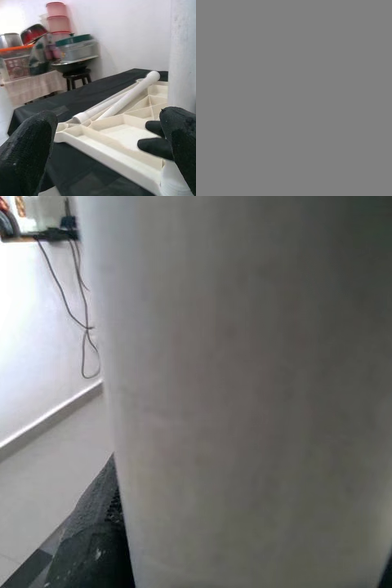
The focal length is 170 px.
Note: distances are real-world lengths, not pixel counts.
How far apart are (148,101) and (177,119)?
0.524 meters

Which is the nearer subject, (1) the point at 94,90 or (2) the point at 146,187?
(2) the point at 146,187

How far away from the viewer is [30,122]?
0.262 feet

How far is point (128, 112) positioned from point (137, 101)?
123 mm

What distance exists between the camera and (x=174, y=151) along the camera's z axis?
81 millimetres

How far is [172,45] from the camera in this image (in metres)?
0.215

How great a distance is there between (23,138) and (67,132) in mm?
411

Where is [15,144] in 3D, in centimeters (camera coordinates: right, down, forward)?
(-3.3, 1.9, 6.8)

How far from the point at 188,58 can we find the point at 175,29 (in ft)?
0.130

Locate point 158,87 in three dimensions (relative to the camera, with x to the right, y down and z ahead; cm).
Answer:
(23.2, -4.0, 63.6)

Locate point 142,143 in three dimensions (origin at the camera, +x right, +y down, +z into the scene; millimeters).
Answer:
(63, 64, 238)

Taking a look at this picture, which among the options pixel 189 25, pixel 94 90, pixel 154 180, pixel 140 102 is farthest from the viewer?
pixel 94 90

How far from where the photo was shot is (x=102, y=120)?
494 millimetres

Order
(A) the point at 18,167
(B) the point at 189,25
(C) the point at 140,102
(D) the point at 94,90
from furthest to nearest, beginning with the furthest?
(D) the point at 94,90
(C) the point at 140,102
(B) the point at 189,25
(A) the point at 18,167

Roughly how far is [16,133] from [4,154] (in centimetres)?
1.2

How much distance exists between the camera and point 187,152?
73 millimetres

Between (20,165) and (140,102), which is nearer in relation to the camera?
(20,165)

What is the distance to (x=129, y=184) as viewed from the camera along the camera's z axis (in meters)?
0.321

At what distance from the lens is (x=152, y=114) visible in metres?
0.511

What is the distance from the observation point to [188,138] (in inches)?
2.89

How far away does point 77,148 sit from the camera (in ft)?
1.472

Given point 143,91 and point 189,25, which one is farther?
point 143,91

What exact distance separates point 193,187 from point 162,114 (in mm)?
39
